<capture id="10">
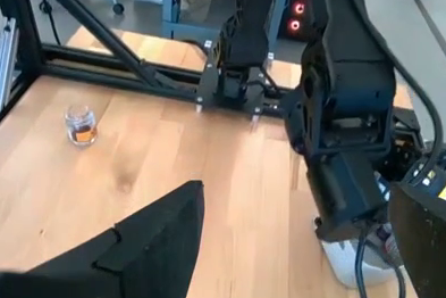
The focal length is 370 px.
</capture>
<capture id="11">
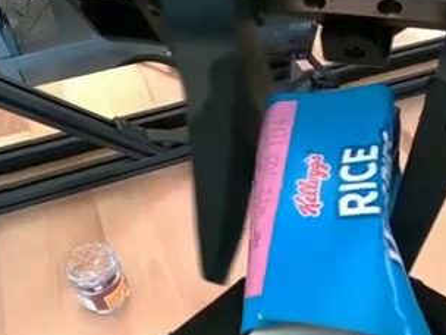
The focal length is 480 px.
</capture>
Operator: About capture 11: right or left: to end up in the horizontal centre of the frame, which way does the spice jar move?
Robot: right
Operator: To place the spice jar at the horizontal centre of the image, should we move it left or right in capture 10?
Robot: right
